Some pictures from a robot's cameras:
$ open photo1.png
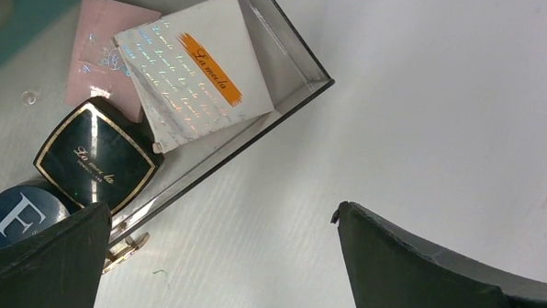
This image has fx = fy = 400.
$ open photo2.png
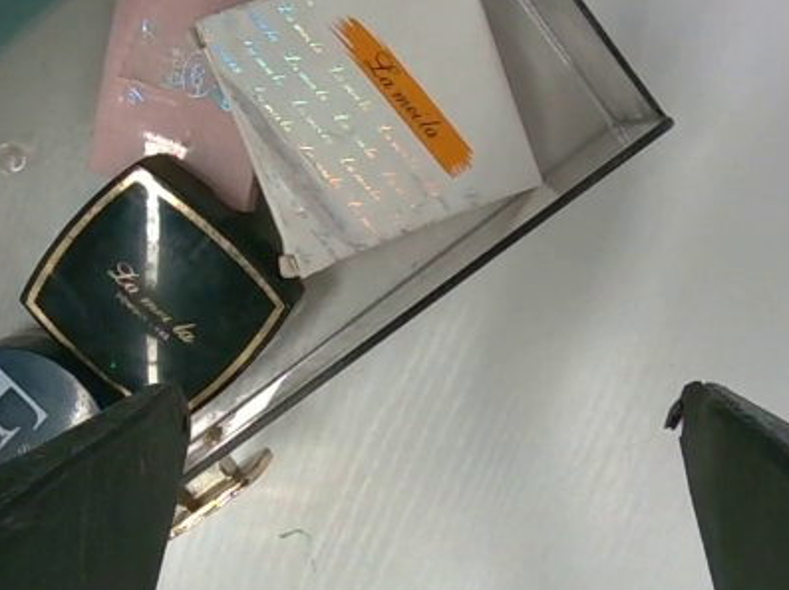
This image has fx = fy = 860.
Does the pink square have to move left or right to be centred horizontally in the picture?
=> right
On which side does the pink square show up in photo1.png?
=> left
